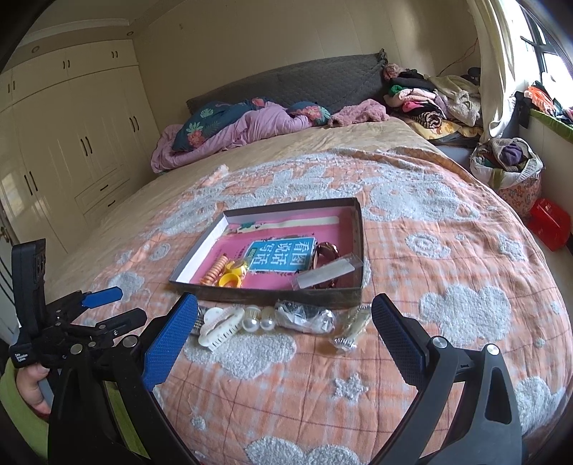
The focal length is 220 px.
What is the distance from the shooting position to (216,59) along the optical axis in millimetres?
1827

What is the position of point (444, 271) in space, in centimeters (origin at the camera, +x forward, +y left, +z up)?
(25.0, -22.7, -5.2)

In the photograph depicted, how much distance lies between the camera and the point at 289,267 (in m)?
0.347

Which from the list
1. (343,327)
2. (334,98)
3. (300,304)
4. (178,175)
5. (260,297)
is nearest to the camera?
(343,327)

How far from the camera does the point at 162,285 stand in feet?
1.242

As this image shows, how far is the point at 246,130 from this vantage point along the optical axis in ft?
4.894

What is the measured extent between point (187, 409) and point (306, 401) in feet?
0.493

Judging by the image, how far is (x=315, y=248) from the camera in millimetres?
370

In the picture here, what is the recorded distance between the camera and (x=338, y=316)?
259 mm

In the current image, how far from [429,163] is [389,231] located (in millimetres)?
378

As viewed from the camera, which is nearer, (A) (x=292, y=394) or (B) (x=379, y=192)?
(A) (x=292, y=394)

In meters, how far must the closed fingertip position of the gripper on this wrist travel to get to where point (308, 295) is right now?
0.134

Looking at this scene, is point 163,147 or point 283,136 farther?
point 163,147

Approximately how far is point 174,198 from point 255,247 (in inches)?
25.44

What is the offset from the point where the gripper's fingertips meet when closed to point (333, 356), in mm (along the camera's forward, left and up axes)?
(87, -53, -100)

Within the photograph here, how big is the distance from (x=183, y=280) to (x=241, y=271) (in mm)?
116

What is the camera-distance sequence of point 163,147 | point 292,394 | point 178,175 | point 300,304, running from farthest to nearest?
1. point 163,147
2. point 178,175
3. point 300,304
4. point 292,394

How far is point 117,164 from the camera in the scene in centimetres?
191.6

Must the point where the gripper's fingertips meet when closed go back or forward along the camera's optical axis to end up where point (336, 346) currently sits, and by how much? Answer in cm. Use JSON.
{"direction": "forward", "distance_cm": 8.1}

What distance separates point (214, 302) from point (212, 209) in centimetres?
36.4

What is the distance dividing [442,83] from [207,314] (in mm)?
2074

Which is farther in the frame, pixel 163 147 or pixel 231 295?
pixel 163 147

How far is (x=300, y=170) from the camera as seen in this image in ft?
2.373

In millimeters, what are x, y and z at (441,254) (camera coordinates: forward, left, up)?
(277, -242, -30)

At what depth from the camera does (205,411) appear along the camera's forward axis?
18.4cm

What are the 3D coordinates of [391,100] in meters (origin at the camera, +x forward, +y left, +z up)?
(1.391, -0.870, 1.098)

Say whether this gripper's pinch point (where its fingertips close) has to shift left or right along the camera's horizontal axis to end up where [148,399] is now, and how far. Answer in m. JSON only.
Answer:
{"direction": "left", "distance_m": 0.042}
